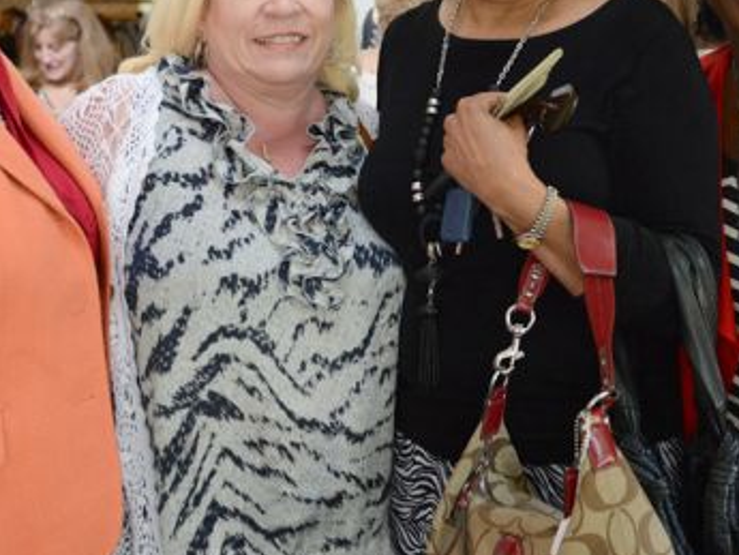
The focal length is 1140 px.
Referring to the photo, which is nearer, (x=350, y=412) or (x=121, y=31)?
(x=350, y=412)

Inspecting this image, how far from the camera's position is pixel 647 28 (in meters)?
1.35

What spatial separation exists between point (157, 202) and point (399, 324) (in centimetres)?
36

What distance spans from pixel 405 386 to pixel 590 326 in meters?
0.28

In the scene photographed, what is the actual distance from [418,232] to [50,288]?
1.56ft

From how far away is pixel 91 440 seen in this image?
1.27 meters

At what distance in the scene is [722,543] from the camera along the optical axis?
133cm

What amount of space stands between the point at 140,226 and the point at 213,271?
112 mm

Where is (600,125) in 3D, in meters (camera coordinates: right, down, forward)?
(0.28, -0.18, 1.34)

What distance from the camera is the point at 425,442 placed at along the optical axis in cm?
151

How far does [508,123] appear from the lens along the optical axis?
4.31 feet

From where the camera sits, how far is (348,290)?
4.92 feet

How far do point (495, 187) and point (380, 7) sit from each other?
5.58 ft

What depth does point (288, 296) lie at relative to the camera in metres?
1.47

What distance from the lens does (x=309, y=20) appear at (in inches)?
61.3

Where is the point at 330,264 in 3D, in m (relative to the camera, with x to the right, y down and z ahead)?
(-0.05, -0.02, 1.49)

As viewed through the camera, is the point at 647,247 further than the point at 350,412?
No

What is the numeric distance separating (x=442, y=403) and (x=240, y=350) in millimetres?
265

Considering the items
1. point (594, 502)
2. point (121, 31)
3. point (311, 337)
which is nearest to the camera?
point (594, 502)

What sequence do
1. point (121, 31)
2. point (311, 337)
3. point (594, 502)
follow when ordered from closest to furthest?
1. point (594, 502)
2. point (311, 337)
3. point (121, 31)

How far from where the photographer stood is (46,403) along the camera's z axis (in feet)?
3.95

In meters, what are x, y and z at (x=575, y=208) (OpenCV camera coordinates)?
(0.23, -0.08, 1.28)
